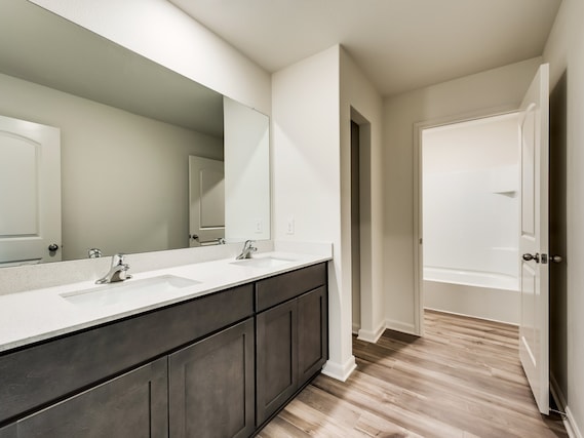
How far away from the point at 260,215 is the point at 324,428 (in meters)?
1.46

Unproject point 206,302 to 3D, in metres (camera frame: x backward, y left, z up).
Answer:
(-1.12, 0.36, -0.35)

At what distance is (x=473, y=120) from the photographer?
7.91 ft

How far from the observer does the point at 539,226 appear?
1.52m

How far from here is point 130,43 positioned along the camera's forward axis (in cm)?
139

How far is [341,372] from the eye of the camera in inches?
75.1

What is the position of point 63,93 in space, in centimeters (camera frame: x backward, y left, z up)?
(-121, 106, 58)

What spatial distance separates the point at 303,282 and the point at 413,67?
2.01 meters

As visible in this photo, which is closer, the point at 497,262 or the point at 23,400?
the point at 23,400

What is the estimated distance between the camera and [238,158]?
2068 millimetres

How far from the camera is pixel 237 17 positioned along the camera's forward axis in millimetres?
1668

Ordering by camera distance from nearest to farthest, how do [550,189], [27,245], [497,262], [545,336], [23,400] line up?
[23,400]
[27,245]
[545,336]
[550,189]
[497,262]

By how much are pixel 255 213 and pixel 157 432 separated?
1.50 metres

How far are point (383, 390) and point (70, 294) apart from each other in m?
1.86

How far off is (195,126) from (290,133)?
29.8 inches

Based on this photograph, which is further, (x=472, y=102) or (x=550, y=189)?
(x=472, y=102)

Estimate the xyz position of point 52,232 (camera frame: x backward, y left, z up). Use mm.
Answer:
(-1171, 1071, -59)

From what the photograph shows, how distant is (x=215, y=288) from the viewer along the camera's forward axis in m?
1.13

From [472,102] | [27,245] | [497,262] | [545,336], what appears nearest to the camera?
[27,245]

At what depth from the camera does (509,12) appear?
1.67m

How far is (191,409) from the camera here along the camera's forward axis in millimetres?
1044

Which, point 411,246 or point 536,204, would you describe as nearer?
point 536,204

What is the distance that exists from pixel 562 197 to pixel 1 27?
9.49 ft
